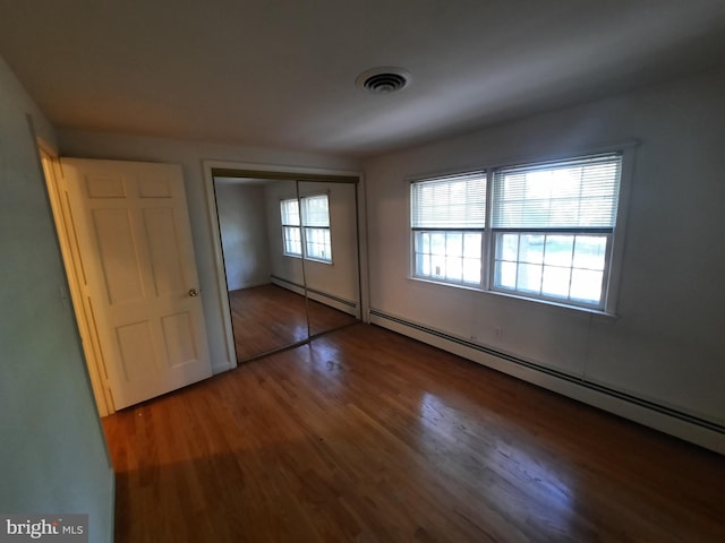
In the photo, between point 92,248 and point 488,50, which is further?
point 92,248

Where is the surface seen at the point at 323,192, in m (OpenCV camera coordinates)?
(-0.58, -1.17, 4.36)

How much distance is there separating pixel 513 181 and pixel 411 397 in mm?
2087

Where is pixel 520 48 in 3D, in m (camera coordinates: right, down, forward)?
(0.73, -1.03, 1.35)

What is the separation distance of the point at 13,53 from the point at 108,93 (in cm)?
43

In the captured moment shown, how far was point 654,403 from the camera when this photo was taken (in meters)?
2.07

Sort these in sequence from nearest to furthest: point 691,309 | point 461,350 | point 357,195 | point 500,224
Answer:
1. point 691,309
2. point 500,224
3. point 461,350
4. point 357,195

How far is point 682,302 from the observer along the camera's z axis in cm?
190

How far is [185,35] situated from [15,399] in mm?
1358

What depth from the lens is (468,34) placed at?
1.23m

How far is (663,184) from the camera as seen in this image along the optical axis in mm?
1883

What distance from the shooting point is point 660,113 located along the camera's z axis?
1.84 metres

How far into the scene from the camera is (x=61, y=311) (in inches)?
56.1

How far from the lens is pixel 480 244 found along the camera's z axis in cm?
289

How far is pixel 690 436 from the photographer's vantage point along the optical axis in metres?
1.95

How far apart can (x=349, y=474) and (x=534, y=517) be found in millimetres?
1028

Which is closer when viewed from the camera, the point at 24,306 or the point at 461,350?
the point at 24,306

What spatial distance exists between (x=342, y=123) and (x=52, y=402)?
90.9 inches

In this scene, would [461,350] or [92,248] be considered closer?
[92,248]

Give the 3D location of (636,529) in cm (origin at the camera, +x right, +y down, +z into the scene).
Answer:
(137, 130, 147)

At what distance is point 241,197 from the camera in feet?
16.7

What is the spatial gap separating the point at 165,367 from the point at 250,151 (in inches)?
87.6

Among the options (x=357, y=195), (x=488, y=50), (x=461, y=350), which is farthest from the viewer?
(x=357, y=195)
